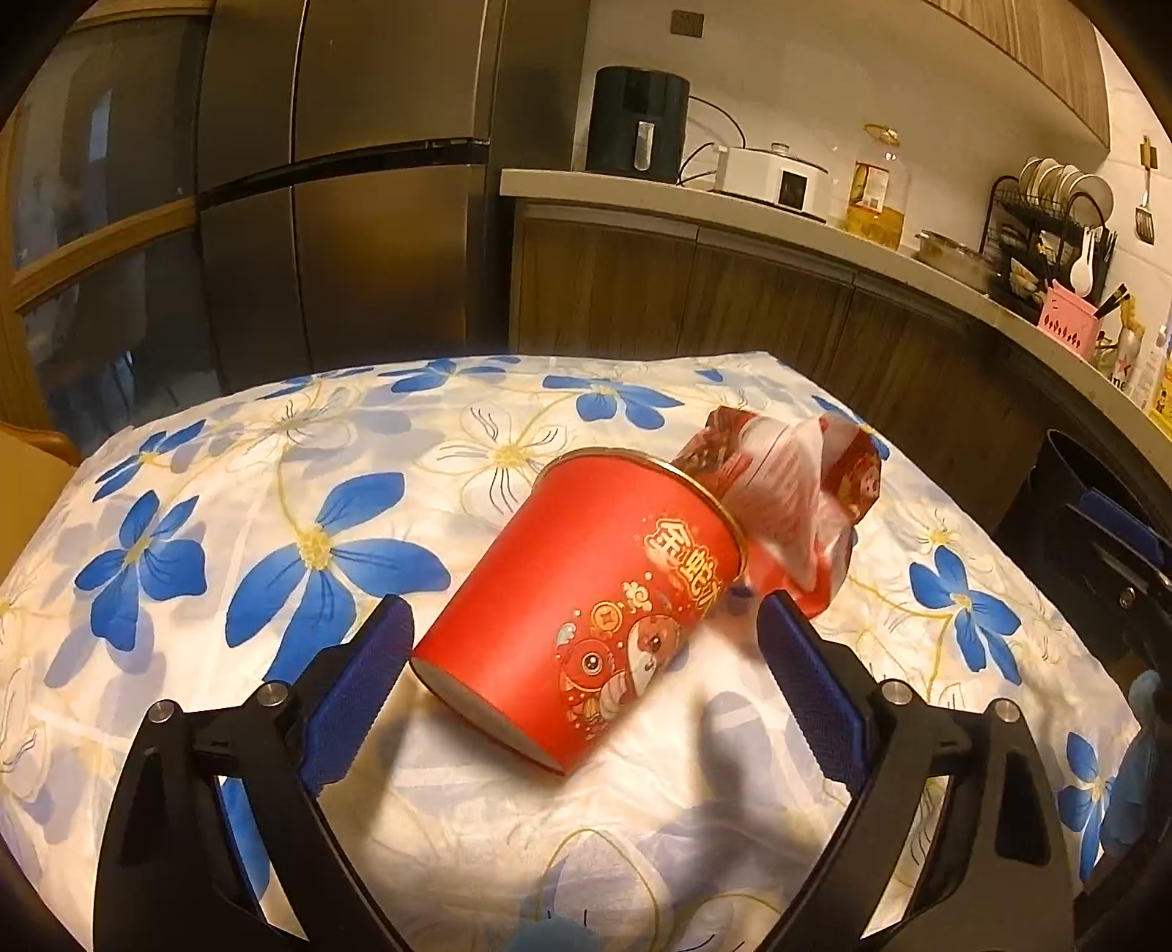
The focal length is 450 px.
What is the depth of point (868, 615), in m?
0.17
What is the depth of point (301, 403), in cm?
26.8
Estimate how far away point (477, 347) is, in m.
0.75
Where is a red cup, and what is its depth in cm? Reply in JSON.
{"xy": [616, 553], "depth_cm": 11.3}
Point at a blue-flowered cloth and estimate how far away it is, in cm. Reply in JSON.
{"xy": [225, 540], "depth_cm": 15.9}
